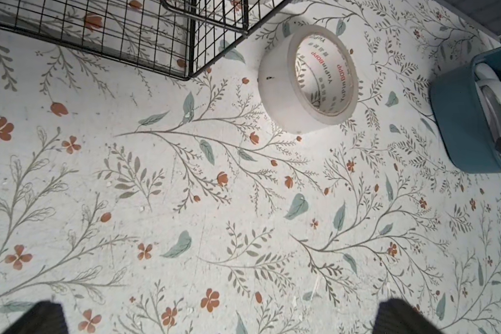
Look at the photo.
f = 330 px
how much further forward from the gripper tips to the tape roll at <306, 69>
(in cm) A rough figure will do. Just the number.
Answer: 30
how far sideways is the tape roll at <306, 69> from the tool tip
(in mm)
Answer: right by 104
